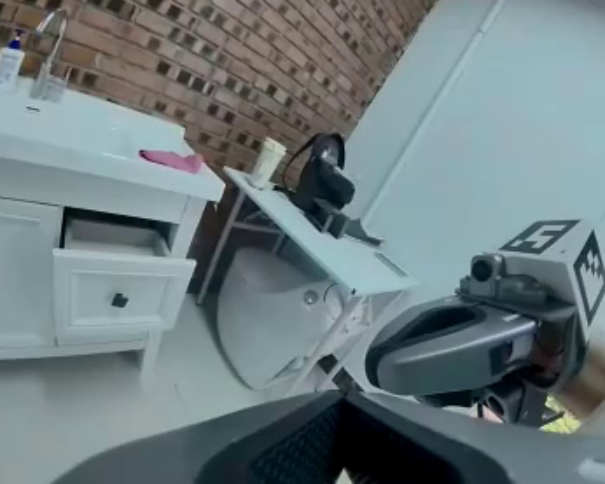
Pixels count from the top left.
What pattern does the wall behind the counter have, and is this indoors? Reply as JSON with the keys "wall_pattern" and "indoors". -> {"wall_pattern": "brick", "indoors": true}
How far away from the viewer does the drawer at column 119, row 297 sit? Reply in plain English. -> Seen from the camera, the drawer at column 119, row 297 lies at a depth of 525 mm.
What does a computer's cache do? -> A cache keeps frequently used data close at hand so it can be fetched more quickly.
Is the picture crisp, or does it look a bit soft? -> The picture looks a bit soft, with fine details slightly blurred.
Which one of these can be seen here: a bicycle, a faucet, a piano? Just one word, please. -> Faucet
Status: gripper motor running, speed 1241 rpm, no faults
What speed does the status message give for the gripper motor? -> The gripper motor's speed is given as 1241 rpm.
